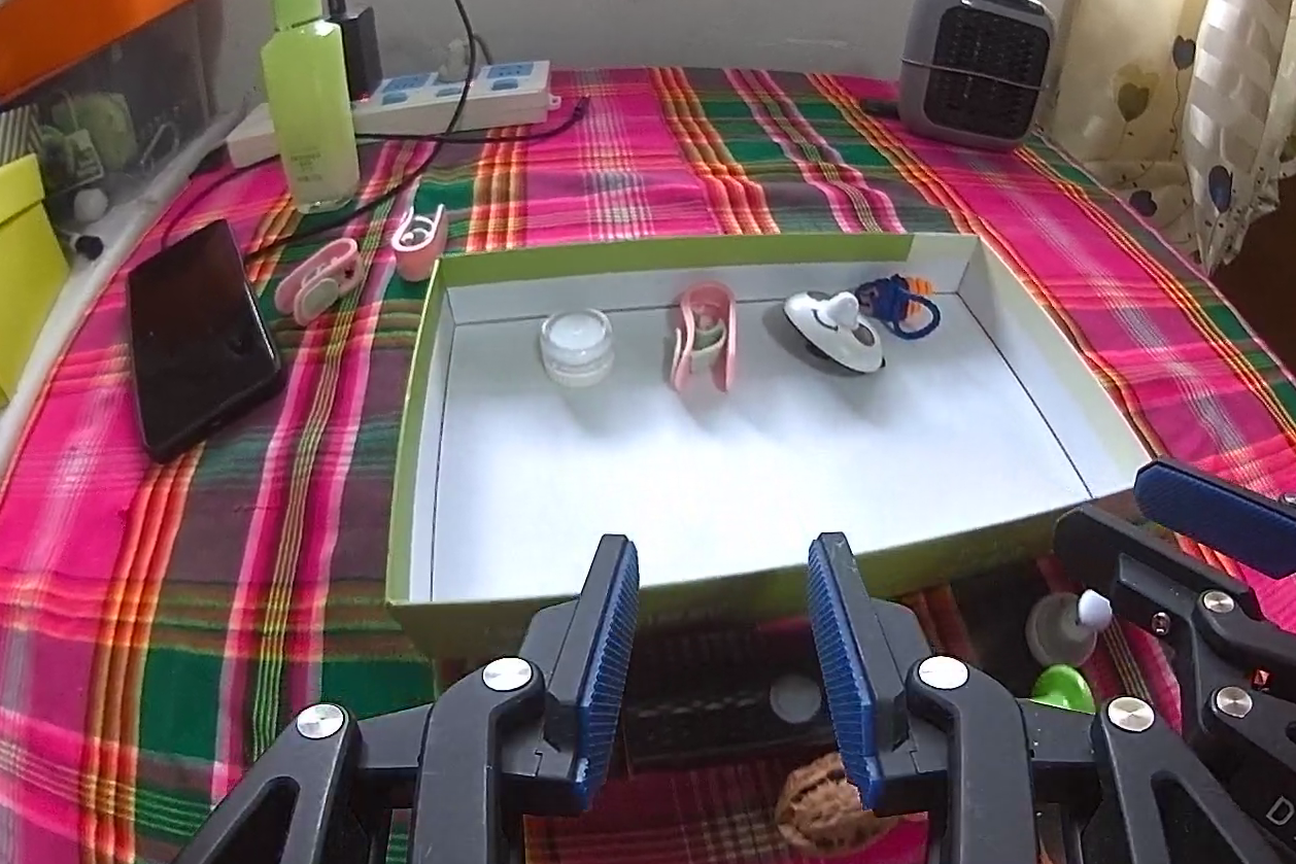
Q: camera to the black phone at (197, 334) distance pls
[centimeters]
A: roughly 21.8 centimeters
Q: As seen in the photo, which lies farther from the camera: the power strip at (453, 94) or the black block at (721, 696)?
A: the power strip
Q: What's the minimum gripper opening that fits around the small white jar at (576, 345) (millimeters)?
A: roughly 27 millimeters
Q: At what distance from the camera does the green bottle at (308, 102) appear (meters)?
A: roughly 0.265 meters
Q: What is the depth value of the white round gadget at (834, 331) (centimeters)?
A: roughly 23.5 centimeters
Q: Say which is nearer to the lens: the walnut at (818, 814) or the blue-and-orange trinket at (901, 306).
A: the walnut
